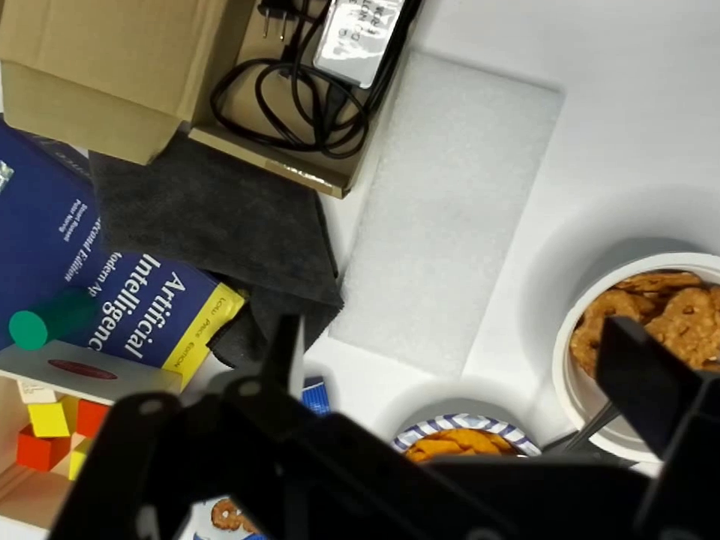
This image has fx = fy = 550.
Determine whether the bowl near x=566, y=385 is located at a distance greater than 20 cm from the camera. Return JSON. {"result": true}
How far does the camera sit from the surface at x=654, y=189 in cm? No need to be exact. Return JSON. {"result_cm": 41}
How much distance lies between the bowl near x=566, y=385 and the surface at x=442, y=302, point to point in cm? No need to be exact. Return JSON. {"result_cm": 11}
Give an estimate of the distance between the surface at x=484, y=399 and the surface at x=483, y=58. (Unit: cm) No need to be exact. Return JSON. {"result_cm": 27}
